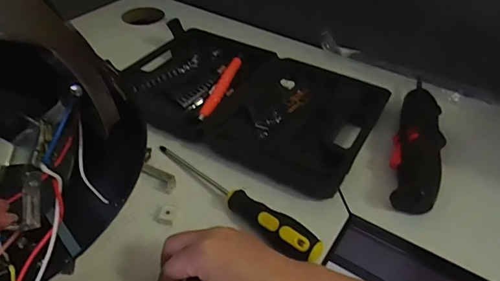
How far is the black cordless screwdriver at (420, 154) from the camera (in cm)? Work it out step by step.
Edges: (419, 77), (403, 212)
Physical span parallel to the image plane ≈ 15.9 cm
Span in the image = √((419 − 403)² + (212 − 77)²) = 136 px
Focal length ≈ 390 px
Distance = focal length × physical span ÷ span in the image = 390 × 15.9 ÷ 136 = 45.6 cm
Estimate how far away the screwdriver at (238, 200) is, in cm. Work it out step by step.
Edges: (158, 147), (321, 256)
Physical span parallel to the image plane ≈ 20.0 cm
Span in the image = √((321 − 158)² + (256 − 147)²) = 196 px
Distance = focal length × physical span ÷ span in the image = 390 × 20.0 ÷ 196 = 39.8 cm
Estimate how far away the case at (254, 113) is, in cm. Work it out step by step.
Edges: (122, 70), (349, 171)
Physical span parallel to the image plane ≈ 33.5 cm
Span in the image = √((349 − 122)² + (171 − 70)²) = 248 px
Distance = focal length × physical span ÷ span in the image = 390 × 33.5 ÷ 248 = 52.7 cm
